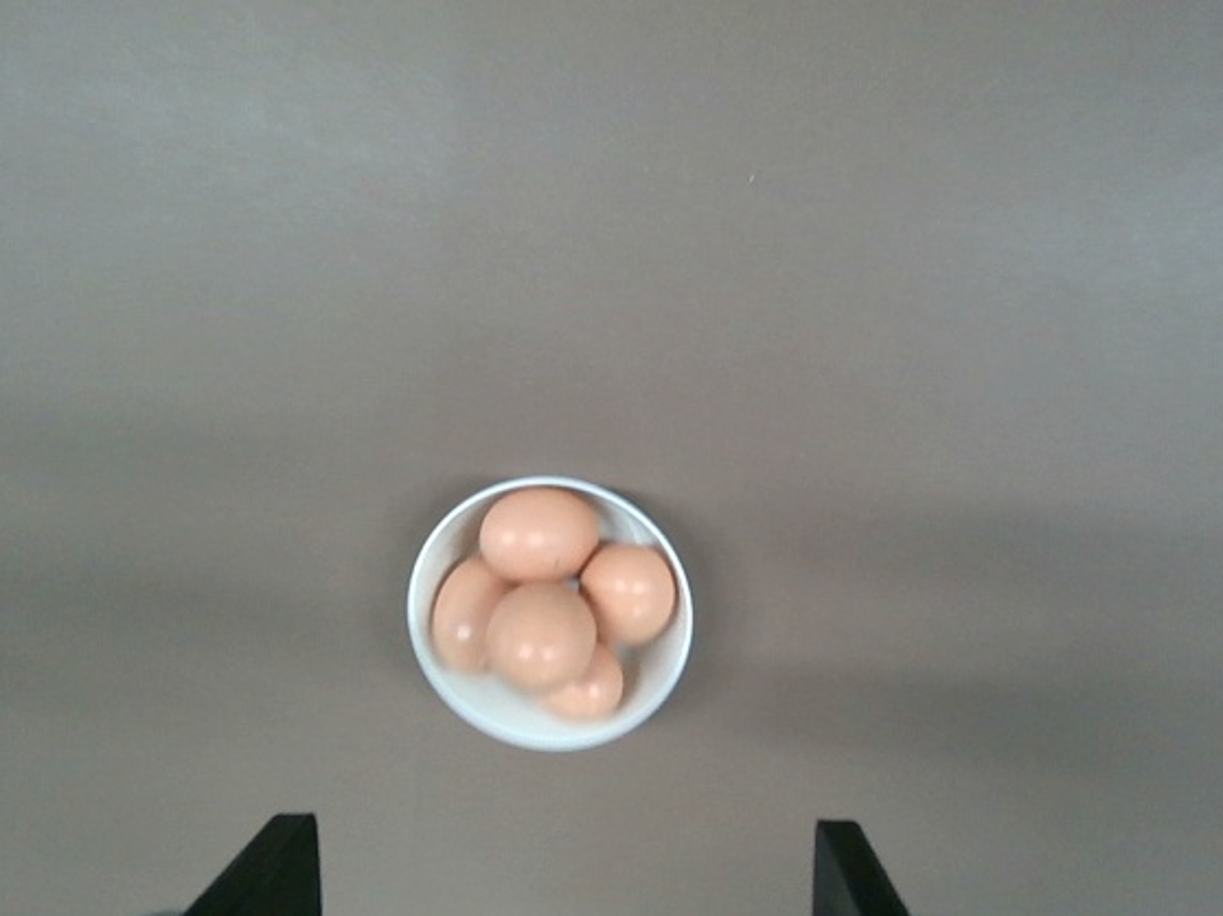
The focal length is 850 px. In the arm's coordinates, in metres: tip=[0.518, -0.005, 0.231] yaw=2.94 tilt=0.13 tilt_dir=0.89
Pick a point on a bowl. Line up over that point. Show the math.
Bowl: pixel (551, 614)
Where the gripper would land: (626, 567)
Gap right in the picture ≈ -0.029 m
Gap up in the picture ≈ -0.013 m
Picture right, in the arm's axes = (cos(yaw), sin(yaw)) = (cos(2.94), sin(2.94)) = (-0.980, 0.200)
Picture up, in the arm's axes = (-sin(yaw), cos(yaw)) = (-0.200, -0.980)
Move = gap right × picture right + gap up × picture up = -0.029 × (-0.980, 0.200) + (-0.013) × (-0.200, -0.980) = (0.031, 0.007) m
Goal = tip + move = (0.518, -0.005) + (0.031, 0.007) = (0.549, 0.002) m
Length of the move = √(0.031² + 0.007²) = 0.032 m
Lined up before the move (within 0.02 m)? 0.032 ≥ 0.02, so no
